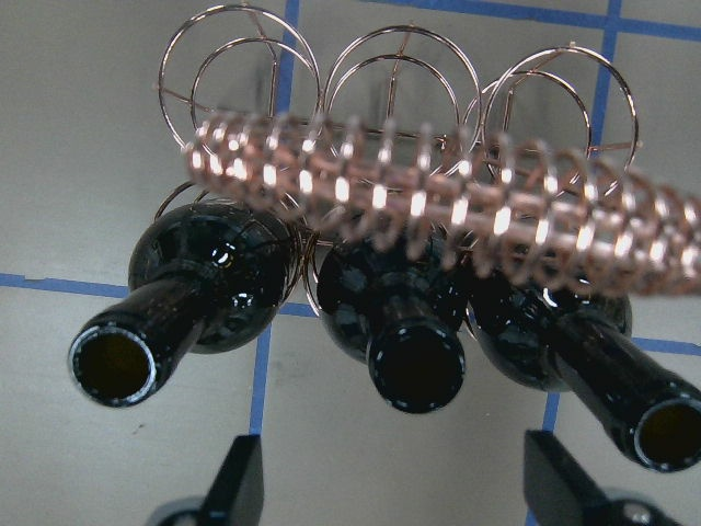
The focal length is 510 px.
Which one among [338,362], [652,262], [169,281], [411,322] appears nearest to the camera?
[652,262]

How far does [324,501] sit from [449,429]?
120 mm

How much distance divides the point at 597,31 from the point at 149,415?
0.456 m

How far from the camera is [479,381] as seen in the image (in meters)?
0.408

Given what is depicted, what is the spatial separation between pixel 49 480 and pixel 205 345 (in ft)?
1.000

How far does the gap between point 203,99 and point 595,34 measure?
0.964ft

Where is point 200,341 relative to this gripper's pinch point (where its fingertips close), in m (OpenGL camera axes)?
(-0.080, 0.024, -0.064)

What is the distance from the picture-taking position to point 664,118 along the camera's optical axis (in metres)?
0.380

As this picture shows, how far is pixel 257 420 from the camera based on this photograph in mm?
411

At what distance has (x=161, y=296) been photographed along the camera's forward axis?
0.523 ft

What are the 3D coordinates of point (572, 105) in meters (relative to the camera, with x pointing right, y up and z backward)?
(0.161, 0.115, -0.377)

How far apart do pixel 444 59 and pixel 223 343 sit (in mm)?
266

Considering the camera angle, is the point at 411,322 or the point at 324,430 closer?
the point at 411,322

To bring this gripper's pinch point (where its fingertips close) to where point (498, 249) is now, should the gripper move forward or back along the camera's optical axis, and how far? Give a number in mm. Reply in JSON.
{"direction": "back", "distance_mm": 81}

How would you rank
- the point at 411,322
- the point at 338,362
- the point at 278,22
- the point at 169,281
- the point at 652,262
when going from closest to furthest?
1. the point at 652,262
2. the point at 411,322
3. the point at 169,281
4. the point at 278,22
5. the point at 338,362

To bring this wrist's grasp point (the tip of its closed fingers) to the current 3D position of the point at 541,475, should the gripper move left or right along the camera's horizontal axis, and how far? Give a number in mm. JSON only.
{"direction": "right", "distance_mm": 38}

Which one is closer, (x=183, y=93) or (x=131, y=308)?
(x=131, y=308)

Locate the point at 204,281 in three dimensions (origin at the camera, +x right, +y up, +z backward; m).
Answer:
(-0.057, -0.008, -0.187)

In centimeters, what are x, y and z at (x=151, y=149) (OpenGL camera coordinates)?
(-15.5, 8.3, -38.1)

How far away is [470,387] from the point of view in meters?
0.408

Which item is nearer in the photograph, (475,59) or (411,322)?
(411,322)

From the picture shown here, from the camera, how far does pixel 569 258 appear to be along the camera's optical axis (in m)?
0.086

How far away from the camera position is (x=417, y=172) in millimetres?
71

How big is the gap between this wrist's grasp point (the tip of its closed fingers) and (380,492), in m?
0.293

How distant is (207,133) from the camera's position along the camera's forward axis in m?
0.088

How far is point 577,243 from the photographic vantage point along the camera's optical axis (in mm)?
82

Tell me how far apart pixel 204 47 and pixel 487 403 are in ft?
1.153
